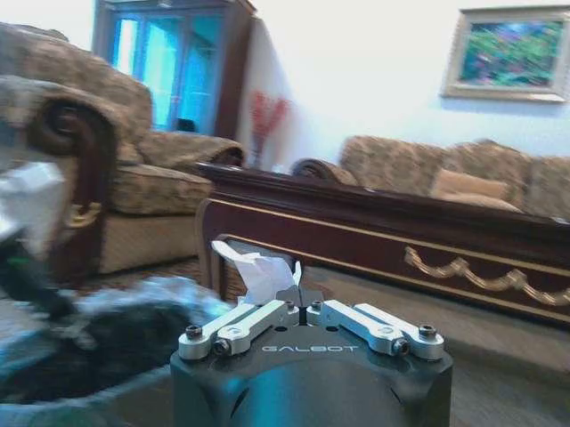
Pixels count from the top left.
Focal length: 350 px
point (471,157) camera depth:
241 centimeters
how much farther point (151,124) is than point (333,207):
122 centimeters
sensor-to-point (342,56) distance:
304 centimeters
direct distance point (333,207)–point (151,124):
162 centimeters
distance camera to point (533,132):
248 centimeters
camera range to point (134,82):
200 centimeters
